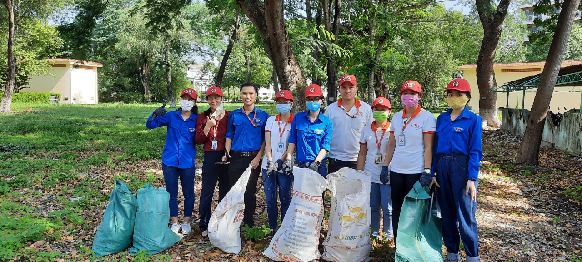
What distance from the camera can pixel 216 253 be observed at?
12.9 feet

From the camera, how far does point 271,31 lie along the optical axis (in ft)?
24.0

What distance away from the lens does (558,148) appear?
36.4ft

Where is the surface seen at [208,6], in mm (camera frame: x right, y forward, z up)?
(-3099, 14477, 4662)

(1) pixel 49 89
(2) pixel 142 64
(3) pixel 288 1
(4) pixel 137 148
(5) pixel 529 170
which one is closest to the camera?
(5) pixel 529 170

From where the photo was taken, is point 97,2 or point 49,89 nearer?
point 97,2

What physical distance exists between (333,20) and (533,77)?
9.31m

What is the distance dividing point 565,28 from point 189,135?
813 cm

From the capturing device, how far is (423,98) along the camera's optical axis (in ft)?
104

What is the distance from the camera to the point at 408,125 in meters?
3.59

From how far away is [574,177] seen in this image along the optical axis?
7676 mm

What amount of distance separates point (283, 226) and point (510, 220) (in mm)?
3381

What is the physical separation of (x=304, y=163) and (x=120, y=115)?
19.5m

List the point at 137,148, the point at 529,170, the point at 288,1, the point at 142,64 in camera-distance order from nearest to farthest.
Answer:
1. the point at 529,170
2. the point at 137,148
3. the point at 288,1
4. the point at 142,64

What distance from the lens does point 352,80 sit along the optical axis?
415 centimetres

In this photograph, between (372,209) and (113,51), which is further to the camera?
(113,51)

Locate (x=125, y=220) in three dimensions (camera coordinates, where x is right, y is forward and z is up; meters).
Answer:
(-1.65, 3.86, -0.90)

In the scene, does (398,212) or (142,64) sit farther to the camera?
(142,64)

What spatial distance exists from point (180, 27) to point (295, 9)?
5.50m

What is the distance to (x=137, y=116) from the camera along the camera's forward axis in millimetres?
21125

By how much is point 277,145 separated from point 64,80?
124 feet

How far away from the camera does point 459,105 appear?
341 centimetres

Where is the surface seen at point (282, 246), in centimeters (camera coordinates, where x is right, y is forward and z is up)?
(-8, 367, -109)
